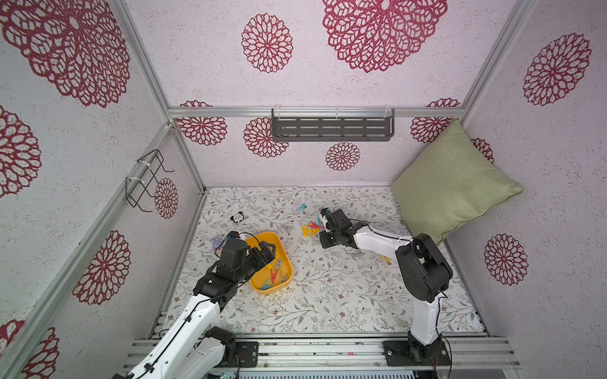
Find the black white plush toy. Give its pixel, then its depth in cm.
(236, 218), 109.0 cm
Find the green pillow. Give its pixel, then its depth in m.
(453, 182), 0.865 m
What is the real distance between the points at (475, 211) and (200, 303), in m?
0.90
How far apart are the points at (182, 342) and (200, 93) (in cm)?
85.3
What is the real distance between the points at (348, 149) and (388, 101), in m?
0.27
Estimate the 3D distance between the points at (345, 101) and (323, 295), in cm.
76.4
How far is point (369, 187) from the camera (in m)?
1.25
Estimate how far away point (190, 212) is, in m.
1.19
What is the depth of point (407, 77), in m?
0.87
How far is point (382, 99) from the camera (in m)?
0.94
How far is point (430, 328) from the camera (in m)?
0.60
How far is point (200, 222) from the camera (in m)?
1.11
